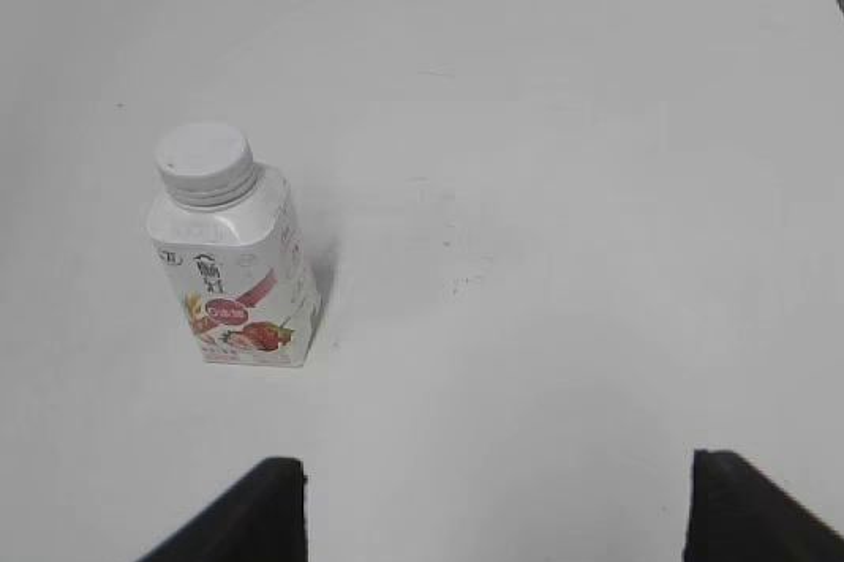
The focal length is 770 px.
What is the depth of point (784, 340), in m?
0.435
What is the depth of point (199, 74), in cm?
57.0
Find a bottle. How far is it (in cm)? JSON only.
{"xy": [233, 272], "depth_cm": 35.7}
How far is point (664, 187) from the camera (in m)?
0.509
